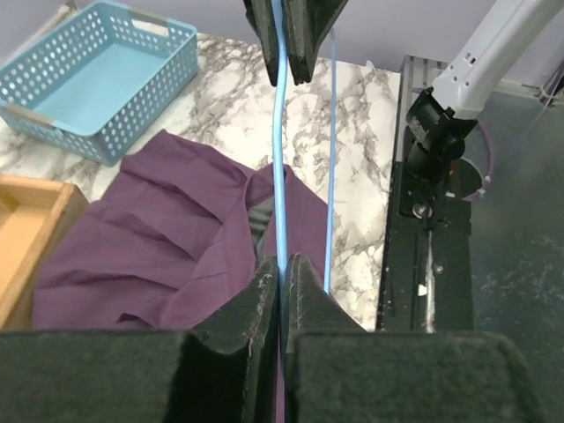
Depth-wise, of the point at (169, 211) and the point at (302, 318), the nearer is the point at (302, 318).
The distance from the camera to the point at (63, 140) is 23 inches.
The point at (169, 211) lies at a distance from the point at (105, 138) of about 6 inches.
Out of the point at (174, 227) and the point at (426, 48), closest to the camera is the point at (174, 227).
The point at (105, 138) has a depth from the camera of 22 inches.
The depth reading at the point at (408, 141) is 26 inches.
